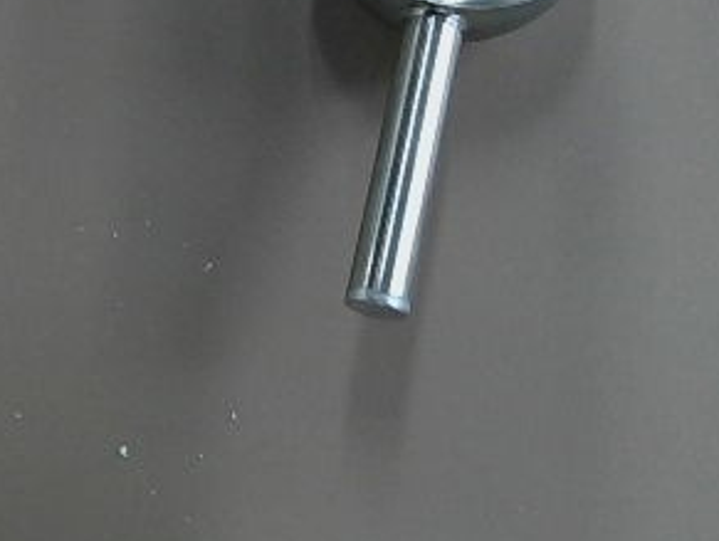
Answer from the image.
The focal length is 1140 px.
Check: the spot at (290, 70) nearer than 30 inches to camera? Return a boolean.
true
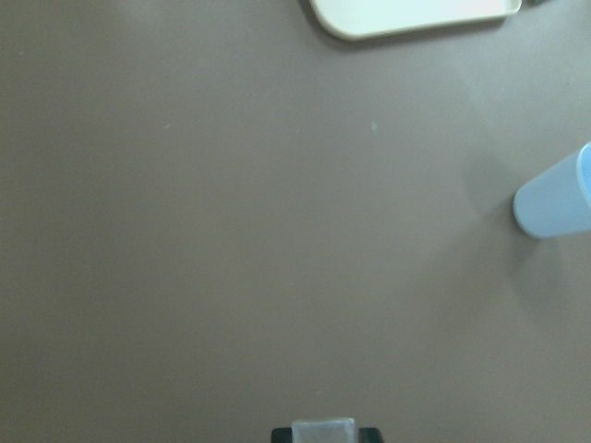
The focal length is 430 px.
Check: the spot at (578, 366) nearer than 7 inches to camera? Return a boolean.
false
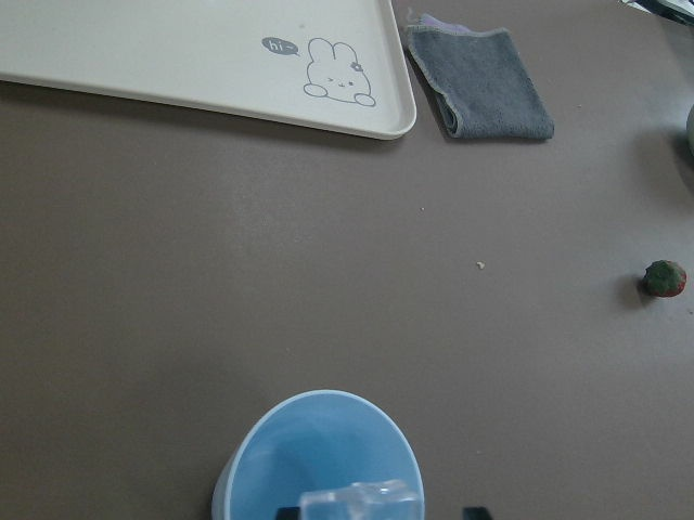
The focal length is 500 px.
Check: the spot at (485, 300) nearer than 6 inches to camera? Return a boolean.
false
